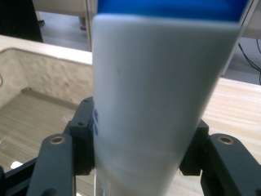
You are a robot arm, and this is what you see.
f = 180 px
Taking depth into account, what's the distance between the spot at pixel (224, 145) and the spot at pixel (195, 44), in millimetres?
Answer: approximately 46mm
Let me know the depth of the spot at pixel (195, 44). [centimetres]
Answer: approximately 4.1cm
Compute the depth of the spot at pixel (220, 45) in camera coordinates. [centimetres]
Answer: approximately 4.3cm
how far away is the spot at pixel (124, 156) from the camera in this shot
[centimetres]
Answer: approximately 6.3cm
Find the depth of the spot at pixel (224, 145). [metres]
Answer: approximately 0.069m
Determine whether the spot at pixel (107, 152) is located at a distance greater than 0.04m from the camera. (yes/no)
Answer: yes
